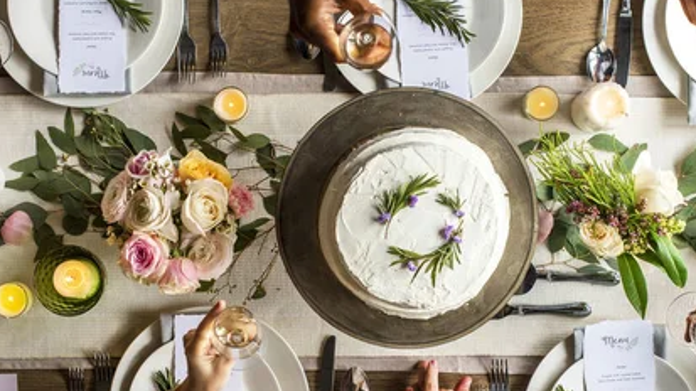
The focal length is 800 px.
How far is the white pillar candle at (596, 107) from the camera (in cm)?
157.7
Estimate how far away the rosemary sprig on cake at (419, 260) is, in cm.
130.0
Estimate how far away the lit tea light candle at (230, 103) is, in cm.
163.9
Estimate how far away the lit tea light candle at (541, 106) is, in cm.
163.6
